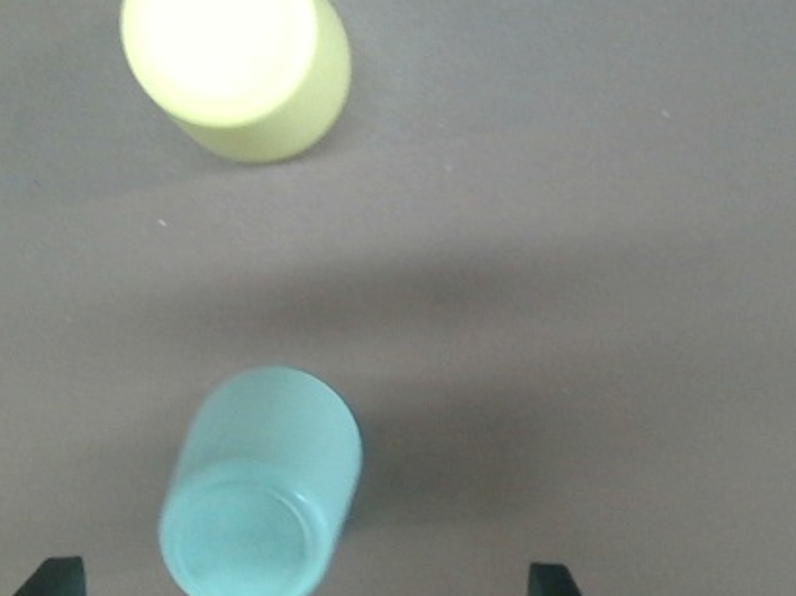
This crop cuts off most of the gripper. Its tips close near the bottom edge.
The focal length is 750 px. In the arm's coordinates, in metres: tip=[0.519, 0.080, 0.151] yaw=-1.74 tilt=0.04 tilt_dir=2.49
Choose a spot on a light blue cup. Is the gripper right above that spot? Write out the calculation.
Light blue cup: at (266, 474)
Where the gripper would land: (340, 400)
Error right in the picture: about -0.021 m
Error up in the picture: about -0.005 m
Picture right, in the arm's axes = (cos(yaw), sin(yaw)) = (cos(-1.74), sin(-1.74)) = (-0.168, -0.986)
Picture up, in the arm's axes = (-sin(yaw), cos(yaw)) = (0.986, -0.168)
Move = error right * picture right + error up * picture up = -0.021 * (-0.168, -0.986) + (-0.005) * (0.986, -0.168) = (-0.001, 0.022) m
New position = tip + move = (0.519, 0.080) + (-0.001, 0.022) = (0.518, 0.102) m
Length of the move = sqrt((-0.001)^2 + 0.022^2) = 0.022 m
Lined up (within 0.02 m)? 0.022 >= 0.02, so no
